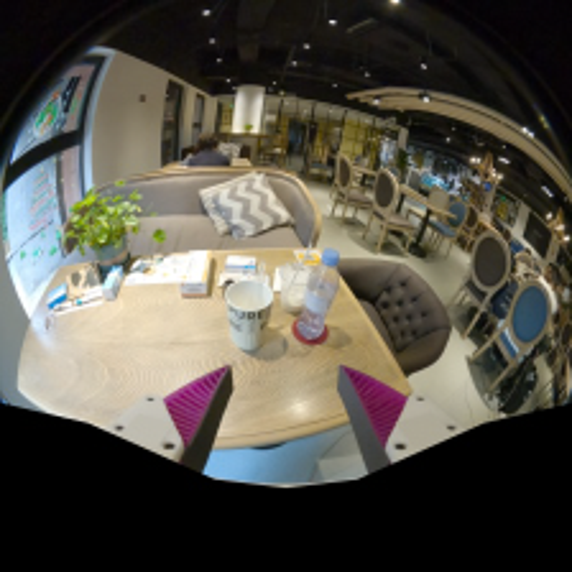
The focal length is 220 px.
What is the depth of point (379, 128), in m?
5.261
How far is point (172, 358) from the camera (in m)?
0.412
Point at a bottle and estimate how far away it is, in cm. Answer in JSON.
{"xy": [323, 287], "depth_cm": 41.7}
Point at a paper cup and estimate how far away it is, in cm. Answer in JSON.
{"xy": [248, 325], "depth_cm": 40.6}
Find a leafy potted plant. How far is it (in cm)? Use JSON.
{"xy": [103, 223], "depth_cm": 45.9}
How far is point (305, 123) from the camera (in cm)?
519.6
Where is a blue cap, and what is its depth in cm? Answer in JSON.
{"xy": [330, 256], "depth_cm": 39.5}
